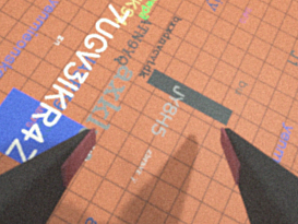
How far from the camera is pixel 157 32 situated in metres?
0.19

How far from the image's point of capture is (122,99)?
0.18 m

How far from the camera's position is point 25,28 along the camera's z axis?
0.19 m

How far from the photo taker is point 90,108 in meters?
0.18

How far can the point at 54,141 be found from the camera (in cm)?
18.0

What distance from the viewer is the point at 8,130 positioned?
7.14 inches

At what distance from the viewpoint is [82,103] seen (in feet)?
0.60
